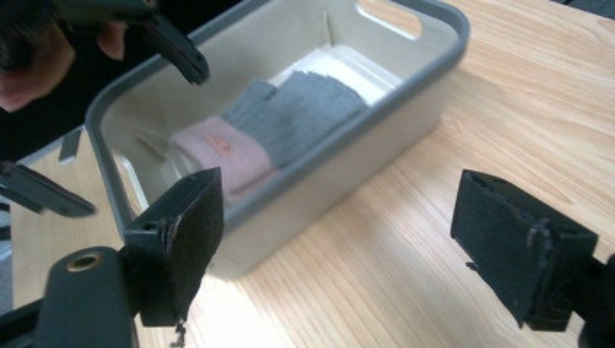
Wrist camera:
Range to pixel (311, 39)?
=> About 35.8cm.
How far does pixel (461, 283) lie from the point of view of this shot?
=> About 20.9cm.
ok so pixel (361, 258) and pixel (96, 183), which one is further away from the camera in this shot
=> Pixel (96, 183).
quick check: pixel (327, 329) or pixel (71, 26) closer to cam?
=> Pixel (71, 26).
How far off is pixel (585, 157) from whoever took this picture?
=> About 23.4cm.
